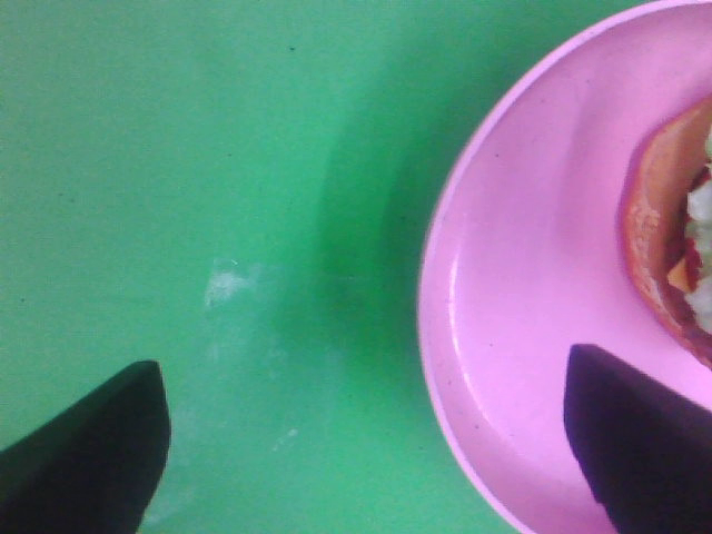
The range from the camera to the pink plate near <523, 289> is 217 mm.
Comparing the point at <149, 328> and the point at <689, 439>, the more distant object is the point at <149, 328>.
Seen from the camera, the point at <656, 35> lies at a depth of 199 mm.
